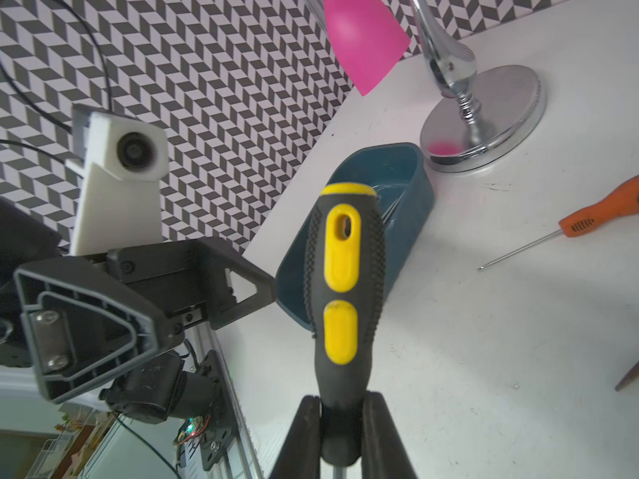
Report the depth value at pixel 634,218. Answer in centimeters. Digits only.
19.6
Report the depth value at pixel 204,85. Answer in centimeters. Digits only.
54.8
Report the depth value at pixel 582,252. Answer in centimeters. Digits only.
20.7
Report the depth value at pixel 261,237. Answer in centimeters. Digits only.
59.3
